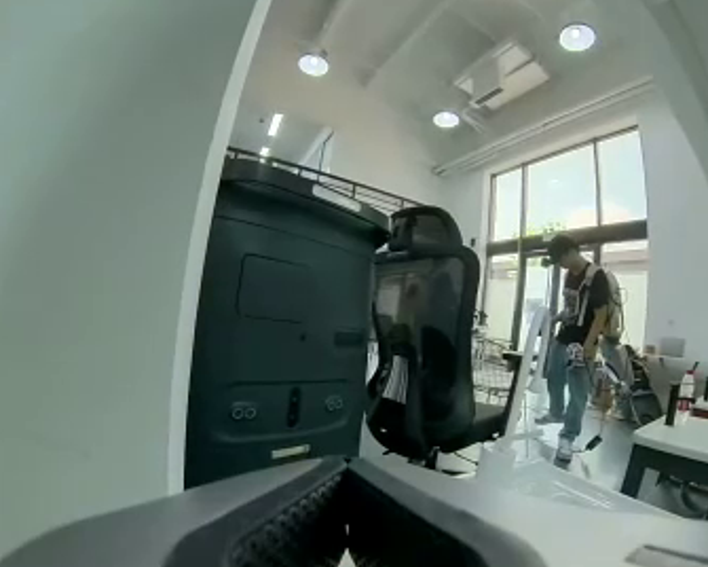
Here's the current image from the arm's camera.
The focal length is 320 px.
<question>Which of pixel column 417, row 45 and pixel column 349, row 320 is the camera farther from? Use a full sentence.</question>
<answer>Out of pixel column 417, row 45 and pixel column 349, row 320, the one further from the camera is pixel column 417, row 45.</answer>
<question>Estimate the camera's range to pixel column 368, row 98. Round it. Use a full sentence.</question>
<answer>As far as I can tell, pixel column 368, row 98 is 20 feet from the camera.</answer>
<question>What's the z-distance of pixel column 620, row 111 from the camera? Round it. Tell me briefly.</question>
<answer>The camera depth at pixel column 620, row 111 is 13 feet.</answer>
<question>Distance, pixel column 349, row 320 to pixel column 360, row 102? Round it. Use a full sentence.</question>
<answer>The straight-line distance between pixel column 349, row 320 and pixel column 360, row 102 is 21 feet.</answer>
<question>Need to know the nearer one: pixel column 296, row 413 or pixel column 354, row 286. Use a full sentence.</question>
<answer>Depth-wise, of pixel column 296, row 413 and pixel column 354, row 286, the nearer is pixel column 296, row 413.</answer>
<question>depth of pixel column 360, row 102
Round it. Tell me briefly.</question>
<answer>Pixel column 360, row 102 is at a depth of 20 feet.</answer>
